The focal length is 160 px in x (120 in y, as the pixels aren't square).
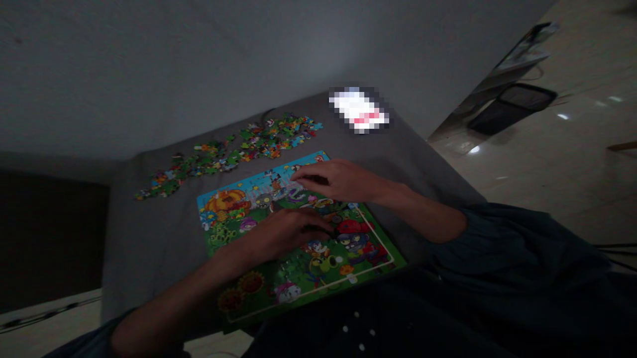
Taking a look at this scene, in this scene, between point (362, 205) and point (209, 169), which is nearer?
point (362, 205)

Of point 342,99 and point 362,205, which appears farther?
point 342,99

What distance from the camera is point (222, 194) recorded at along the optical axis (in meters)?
0.336

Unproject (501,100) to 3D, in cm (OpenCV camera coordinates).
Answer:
(102.5, -61.1, 91.7)

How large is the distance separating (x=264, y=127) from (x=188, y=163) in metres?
0.214

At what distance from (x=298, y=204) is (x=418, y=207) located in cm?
19.5

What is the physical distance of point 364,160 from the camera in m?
0.317

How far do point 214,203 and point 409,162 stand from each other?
1.341 ft

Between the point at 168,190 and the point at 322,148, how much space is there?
0.367 m

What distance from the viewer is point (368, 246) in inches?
9.89

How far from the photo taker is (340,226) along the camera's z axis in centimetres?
27.1

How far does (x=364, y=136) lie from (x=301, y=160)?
152 millimetres

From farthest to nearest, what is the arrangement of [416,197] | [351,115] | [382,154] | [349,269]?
[351,115], [382,154], [349,269], [416,197]

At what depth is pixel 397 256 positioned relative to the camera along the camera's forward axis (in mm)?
241

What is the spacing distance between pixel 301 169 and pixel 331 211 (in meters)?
0.128

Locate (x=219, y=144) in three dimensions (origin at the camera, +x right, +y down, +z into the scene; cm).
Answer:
(-25.5, -11.4, 39.2)

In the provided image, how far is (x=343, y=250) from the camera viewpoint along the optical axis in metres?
0.255

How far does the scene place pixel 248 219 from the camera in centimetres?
30.4

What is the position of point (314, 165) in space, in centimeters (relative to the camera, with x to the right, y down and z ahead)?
(-1.1, -2.4, 20.6)

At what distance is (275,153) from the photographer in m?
0.357

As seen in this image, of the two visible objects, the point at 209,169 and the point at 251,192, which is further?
the point at 209,169

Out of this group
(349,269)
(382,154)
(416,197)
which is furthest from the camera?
(382,154)

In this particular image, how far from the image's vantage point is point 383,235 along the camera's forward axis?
25.7 cm
